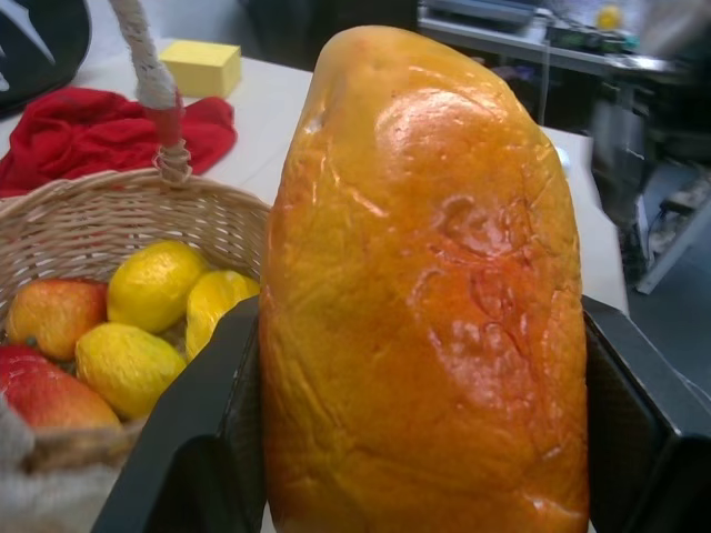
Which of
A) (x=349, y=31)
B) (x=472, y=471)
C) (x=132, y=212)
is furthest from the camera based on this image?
(x=132, y=212)

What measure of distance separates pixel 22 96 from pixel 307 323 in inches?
25.93

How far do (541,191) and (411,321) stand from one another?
3.0 cm

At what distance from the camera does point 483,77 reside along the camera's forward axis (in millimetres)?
76

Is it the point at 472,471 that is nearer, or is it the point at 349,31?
the point at 472,471

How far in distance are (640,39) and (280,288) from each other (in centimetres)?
132.4

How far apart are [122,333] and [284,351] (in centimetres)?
21.9

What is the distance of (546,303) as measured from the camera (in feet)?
0.205

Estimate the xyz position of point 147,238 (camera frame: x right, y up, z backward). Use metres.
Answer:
(-0.145, 0.020, -0.307)

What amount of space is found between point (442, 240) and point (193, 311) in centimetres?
23.5

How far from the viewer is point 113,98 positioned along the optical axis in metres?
0.500

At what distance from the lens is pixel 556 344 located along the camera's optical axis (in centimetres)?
6.2

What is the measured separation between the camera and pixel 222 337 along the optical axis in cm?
6.9

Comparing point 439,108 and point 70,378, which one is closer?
point 439,108

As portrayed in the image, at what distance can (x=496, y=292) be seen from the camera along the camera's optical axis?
60 mm

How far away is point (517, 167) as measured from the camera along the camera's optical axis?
0.067 meters

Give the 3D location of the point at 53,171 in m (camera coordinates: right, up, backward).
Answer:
(-0.293, 0.094, -0.426)

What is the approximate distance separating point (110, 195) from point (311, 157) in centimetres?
26.5

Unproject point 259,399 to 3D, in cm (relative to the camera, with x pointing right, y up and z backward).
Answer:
(-1.4, -2.0, -6.7)

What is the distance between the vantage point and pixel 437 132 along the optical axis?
0.065 meters

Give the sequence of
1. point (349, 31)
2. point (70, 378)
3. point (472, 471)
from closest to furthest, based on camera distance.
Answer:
1. point (472, 471)
2. point (349, 31)
3. point (70, 378)

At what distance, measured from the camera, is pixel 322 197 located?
0.211 ft

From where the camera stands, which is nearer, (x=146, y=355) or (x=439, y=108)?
(x=439, y=108)
